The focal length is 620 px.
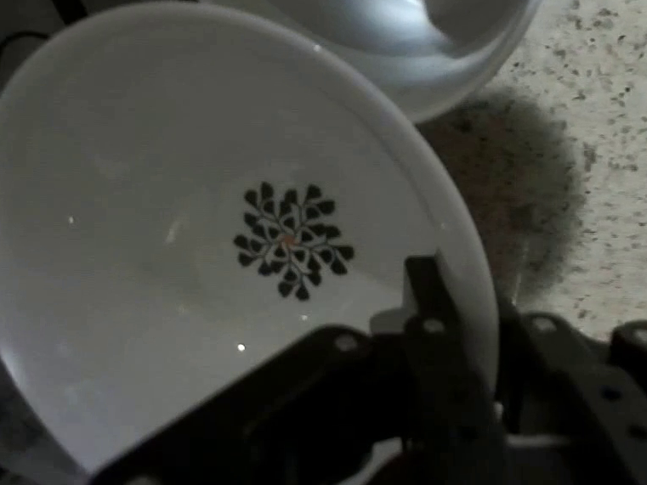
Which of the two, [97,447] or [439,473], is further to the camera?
[97,447]

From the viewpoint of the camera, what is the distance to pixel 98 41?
158 millimetres

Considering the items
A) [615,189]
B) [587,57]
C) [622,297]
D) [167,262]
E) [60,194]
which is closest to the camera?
[60,194]

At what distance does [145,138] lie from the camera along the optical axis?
19.4 centimetres

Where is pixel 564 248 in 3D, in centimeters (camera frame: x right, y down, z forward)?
(11.8, 0.3, 30.5)

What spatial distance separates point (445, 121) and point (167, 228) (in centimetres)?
14.5

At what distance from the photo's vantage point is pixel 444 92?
0.619ft

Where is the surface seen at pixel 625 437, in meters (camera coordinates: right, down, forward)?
(0.042, 0.027, 0.087)

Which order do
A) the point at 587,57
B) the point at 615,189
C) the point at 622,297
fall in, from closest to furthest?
the point at 587,57 < the point at 615,189 < the point at 622,297

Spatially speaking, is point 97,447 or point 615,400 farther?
point 97,447

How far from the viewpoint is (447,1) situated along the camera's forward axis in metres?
0.252

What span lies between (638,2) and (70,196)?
0.722 ft

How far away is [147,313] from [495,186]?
0.174 metres

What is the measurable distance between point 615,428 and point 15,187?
0.171 meters

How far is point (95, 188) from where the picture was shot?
201mm

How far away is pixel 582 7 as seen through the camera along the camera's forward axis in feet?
0.806

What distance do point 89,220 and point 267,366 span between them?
0.116m

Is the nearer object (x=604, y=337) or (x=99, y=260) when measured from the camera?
(x=99, y=260)

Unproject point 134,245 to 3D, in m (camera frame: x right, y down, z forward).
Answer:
(-0.065, 0.001, 0.215)

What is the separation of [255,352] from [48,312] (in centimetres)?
7.2

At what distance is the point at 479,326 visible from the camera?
14.6cm

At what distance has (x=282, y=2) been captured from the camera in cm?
22.4

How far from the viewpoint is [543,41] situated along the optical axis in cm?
25.9
